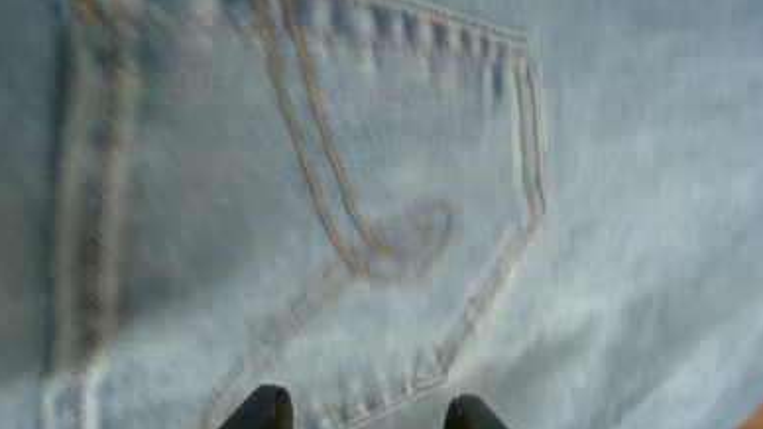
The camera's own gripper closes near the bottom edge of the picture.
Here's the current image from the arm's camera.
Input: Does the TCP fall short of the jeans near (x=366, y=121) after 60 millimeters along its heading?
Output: Yes.
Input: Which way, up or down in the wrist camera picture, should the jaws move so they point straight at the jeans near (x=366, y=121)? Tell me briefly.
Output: Nudge it up.
